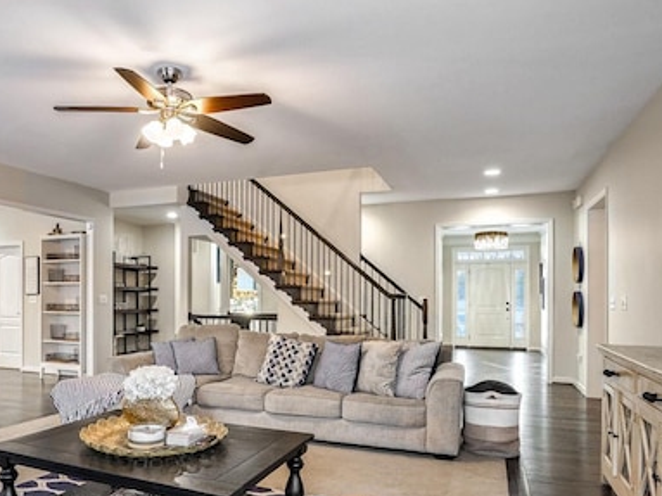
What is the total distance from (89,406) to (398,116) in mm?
3387

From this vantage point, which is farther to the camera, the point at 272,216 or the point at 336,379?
the point at 272,216

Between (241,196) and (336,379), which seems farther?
(241,196)

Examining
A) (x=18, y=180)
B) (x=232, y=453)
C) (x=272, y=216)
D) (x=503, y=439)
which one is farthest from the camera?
(x=272, y=216)

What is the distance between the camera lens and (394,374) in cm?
425

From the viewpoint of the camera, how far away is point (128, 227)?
934 cm

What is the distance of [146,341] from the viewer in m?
9.21

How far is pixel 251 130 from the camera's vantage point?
15.4 ft

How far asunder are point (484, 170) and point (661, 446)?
14.7ft

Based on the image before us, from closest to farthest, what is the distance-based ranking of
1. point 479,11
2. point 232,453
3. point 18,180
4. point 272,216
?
point 232,453 < point 479,11 < point 18,180 < point 272,216

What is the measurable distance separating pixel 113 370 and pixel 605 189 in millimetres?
5127

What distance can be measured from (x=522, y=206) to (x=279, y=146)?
4.47m

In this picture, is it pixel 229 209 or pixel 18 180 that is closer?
pixel 18 180

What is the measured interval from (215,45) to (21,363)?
6.94 metres

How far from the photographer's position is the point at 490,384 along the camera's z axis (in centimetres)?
429

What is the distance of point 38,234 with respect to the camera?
7880mm

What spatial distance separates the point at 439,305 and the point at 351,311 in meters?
1.45

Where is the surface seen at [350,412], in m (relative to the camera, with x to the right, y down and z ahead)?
(0.13, 1.26, 4.01)

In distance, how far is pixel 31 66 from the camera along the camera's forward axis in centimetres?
322

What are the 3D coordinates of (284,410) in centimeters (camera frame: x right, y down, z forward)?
(-38, 131, 415)

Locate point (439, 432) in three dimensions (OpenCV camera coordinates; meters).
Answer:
(0.77, 1.35, 3.87)

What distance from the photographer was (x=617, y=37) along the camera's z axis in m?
3.33

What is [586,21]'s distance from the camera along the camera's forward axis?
3124 mm
